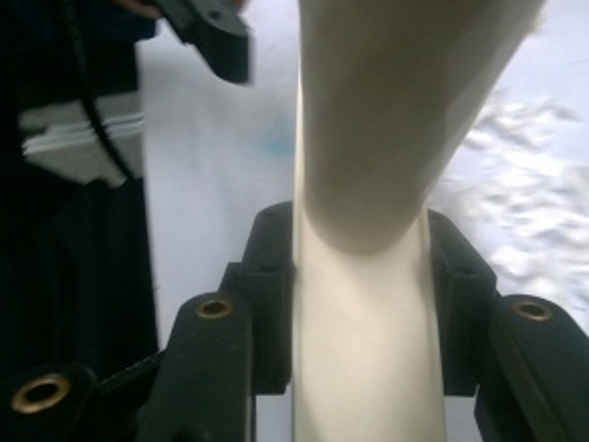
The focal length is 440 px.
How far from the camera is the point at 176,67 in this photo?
0.36 meters

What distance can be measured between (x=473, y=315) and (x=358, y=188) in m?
0.03

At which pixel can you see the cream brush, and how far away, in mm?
(362,370), 77 mm

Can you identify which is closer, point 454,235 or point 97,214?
point 454,235

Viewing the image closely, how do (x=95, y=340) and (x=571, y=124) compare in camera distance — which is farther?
(x=571, y=124)

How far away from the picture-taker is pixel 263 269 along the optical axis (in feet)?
0.27

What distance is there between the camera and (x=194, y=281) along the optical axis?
234 millimetres

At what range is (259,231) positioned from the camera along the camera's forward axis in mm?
95

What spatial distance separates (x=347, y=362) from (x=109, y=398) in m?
0.04

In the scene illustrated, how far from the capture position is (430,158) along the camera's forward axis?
0.241ft

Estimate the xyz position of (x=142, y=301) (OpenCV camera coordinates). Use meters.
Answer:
(-0.099, 0.053, 0.289)

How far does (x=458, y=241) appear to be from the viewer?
0.09m

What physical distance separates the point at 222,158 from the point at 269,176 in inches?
1.43

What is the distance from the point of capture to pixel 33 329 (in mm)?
251

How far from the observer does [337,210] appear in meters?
0.09

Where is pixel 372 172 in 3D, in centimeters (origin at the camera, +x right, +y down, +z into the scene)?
(1.4, -0.8, 7.6)

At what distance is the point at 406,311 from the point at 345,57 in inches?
1.90

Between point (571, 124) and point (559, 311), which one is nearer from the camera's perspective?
point (559, 311)
